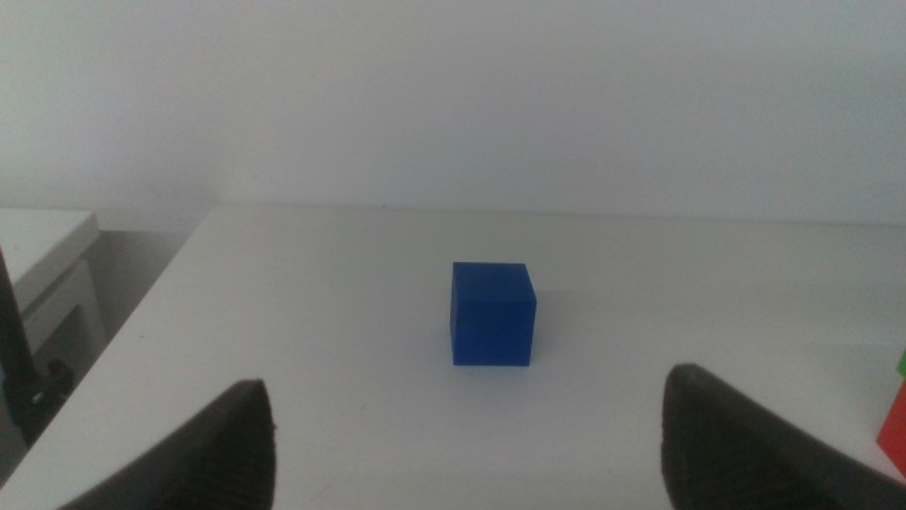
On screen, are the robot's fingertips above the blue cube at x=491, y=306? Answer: No.
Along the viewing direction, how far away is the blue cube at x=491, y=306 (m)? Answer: The range from the camera to the blue cube at x=491, y=306 is 0.388 m.
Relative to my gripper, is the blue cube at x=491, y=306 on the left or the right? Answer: Relative to the gripper, the blue cube at x=491, y=306 is on the right.
